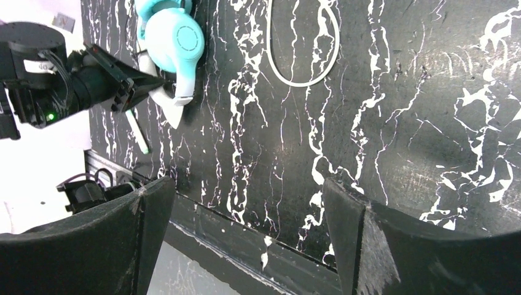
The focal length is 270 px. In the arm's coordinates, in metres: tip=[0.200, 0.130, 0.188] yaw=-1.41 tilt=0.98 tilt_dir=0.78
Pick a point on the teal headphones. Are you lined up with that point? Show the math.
Teal headphones: pixel (169, 30)
Where the gripper would land, going straight down: (359, 149)
Gap right in the image ≈ -0.240 m
Gap up in the image ≈ 0.153 m
Image right, in the arm's axes = (cos(yaw), sin(yaw)) = (cos(-1.41), sin(-1.41)) = (0.160, -0.987)
Image up, in the arm's axes = (-sin(yaw), cos(yaw)) = (0.987, 0.160)
Move = gap right × image right + gap up × image up = -0.240 × (0.160, -0.987) + 0.153 × (0.987, 0.160) = (0.113, 0.261) m
Goal = tip + move = (0.200, 0.130) + (0.113, 0.261) = (0.313, 0.391) m
Length of the move = √(0.113² + 0.261²) = 0.284 m
Lined up (within 0.02 m)? 0.284 ≥ 0.02, so no
